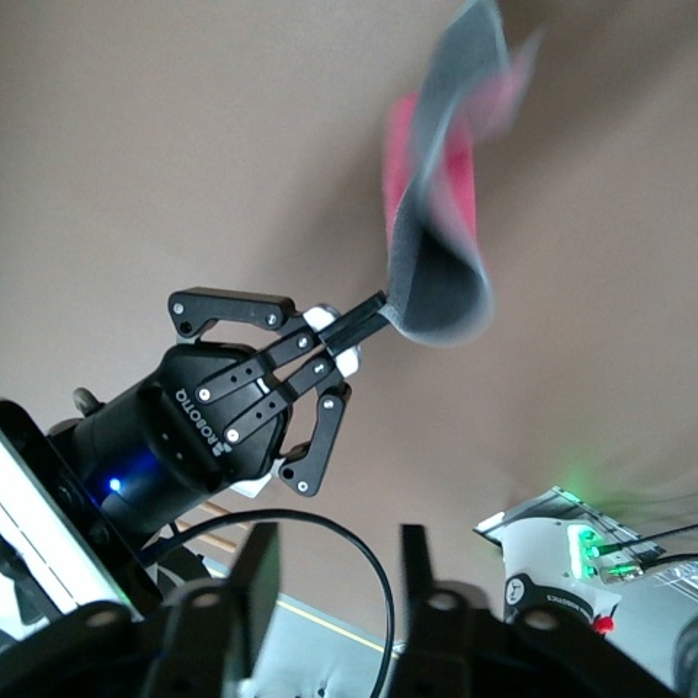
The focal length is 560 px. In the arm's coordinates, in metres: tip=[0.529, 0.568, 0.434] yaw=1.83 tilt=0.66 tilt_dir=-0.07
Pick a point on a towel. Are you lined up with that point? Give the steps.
Towel: pixel (441, 220)
Where the gripper would land if it went straight down: (439, 236)
Gap right in the picture ≈ 0.000 m
Gap up in the picture ≈ 0.008 m
Picture right, in the arm's axes = (cos(yaw), sin(yaw)) = (cos(1.83), sin(1.83)) = (-0.256, 0.967)
Picture up, in the arm's axes = (-sin(yaw), cos(yaw)) = (-0.967, -0.256)
Move = gap right · picture right + gap up · picture up = 0.000 · (-0.256, 0.967) + 0.008 · (-0.967, -0.256) = (-0.008, -0.002) m
New position = tip + move = (0.529, 0.568) + (-0.008, -0.002) = (0.521, 0.566) m
Length of the move = √((-0.008)² + (-0.002)²) = 0.008 m
Lined up (within 0.02 m)? 0.008 < 0.02, so yes
